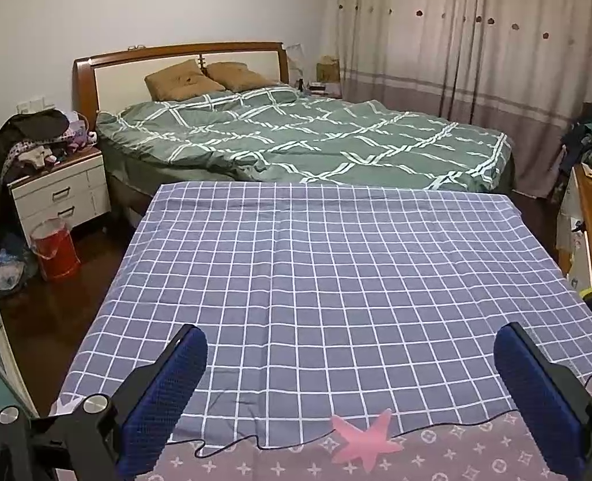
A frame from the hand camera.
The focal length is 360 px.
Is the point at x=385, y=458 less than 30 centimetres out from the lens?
yes
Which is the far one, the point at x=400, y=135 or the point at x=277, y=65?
the point at x=277, y=65
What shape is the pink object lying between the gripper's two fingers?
A five-pointed star
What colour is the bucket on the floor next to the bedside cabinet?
Red
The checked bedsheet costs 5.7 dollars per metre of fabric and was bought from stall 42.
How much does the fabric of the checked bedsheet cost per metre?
5.7 dollars
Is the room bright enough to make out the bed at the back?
Yes, the indoor light is a little dim, but the bed at the back is clearly visible.
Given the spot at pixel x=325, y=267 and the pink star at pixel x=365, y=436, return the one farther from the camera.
the spot at pixel x=325, y=267
